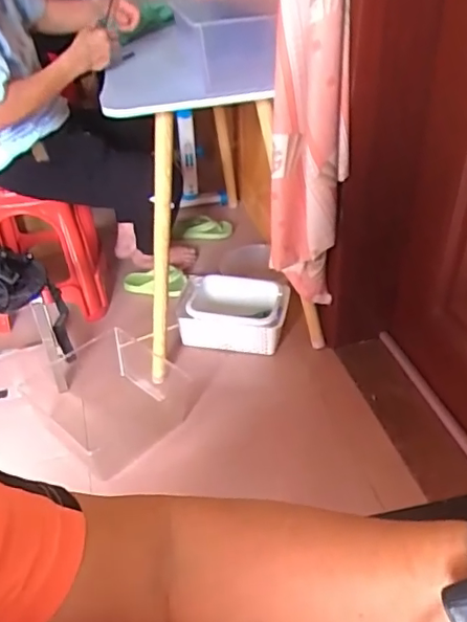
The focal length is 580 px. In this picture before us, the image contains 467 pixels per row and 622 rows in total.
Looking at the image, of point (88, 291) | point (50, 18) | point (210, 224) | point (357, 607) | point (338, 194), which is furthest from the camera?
point (210, 224)

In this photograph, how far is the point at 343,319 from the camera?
163.0 cm

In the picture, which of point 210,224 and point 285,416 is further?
point 210,224

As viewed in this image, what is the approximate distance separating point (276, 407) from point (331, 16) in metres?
0.934

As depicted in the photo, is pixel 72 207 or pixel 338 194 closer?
pixel 338 194

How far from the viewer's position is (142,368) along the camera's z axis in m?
1.485

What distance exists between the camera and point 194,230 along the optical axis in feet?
6.853

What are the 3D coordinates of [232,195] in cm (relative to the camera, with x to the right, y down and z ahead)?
(-0.2, -47.4, 238.3)

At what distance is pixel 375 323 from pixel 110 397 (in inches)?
29.64

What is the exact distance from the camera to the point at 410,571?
0.295 m

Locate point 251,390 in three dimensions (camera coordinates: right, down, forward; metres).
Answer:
(0.050, 0.216, 1.583)

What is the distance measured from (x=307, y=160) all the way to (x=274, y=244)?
246 mm

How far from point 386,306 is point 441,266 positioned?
19.3 cm

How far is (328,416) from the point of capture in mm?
1502

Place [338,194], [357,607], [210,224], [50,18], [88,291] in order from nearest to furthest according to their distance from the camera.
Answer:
1. [357,607]
2. [338,194]
3. [50,18]
4. [88,291]
5. [210,224]

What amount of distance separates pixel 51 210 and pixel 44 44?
0.392 metres

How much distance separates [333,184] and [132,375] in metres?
0.694

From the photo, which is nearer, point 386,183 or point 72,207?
point 386,183

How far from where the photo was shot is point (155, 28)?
1.452m

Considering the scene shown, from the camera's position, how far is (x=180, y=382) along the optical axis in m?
1.441

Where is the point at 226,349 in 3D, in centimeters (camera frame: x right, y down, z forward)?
(-1.9, 10.8, 163.4)

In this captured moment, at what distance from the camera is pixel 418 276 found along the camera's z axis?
1.457 metres

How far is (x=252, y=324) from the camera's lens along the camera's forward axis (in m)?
1.563
